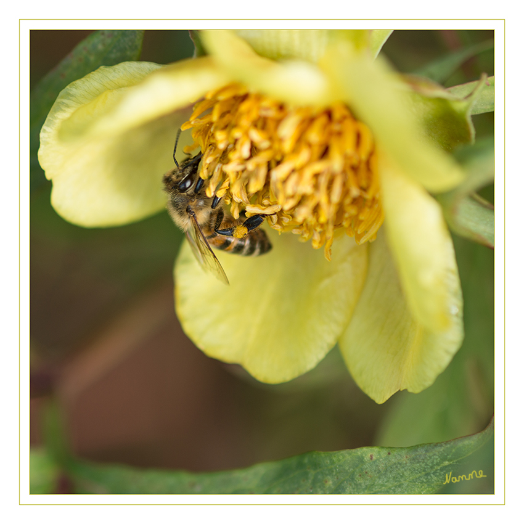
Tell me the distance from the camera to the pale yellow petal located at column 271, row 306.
Roughly 9.7 cm from the viewpoint.
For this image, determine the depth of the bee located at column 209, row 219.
The depth is 9.4 cm.
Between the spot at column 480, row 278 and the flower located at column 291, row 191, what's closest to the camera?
Going with the flower located at column 291, row 191.
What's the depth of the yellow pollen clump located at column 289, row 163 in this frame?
About 7.7 cm from the camera.
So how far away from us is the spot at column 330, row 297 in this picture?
I'd say 9.2 cm.
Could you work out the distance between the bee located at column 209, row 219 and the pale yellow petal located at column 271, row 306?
The distance is about 1.3 cm.
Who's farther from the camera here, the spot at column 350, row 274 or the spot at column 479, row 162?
I'd go with the spot at column 350, row 274.
